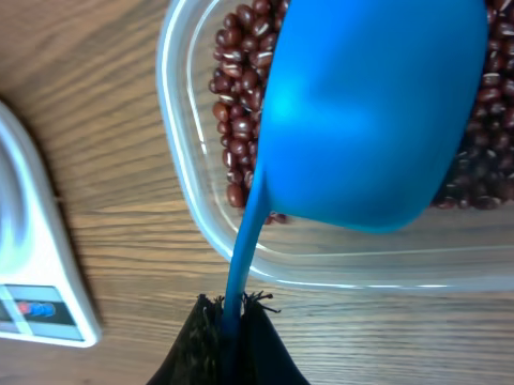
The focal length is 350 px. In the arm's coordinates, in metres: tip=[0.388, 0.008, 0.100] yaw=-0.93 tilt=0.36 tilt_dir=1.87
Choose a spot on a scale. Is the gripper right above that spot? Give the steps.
Scale: pixel (23, 303)
Where the gripper would land: (274, 253)
Gap right in the image ≈ -0.221 m
Gap up in the image ≈ -0.114 m
Image right, in the arm's axes = (cos(yaw), sin(yaw)) = (cos(-0.93), sin(-0.93)) = (0.598, -0.802)
Image up, in the arm's axes = (-sin(yaw), cos(yaw)) = (0.802, 0.598)
Move = gap right × image right + gap up × image up = -0.221 × (0.598, -0.802) + (-0.114) × (0.802, 0.598) = (-0.224, 0.109) m
Target = tip + move = (0.388, 0.008) + (-0.224, 0.109) = (0.164, 0.117) m
Distance to move = √((-0.224)² + 0.109²) = 0.249 m
Lined up (within 0.02 m)? 0.249 ≥ 0.02, so no
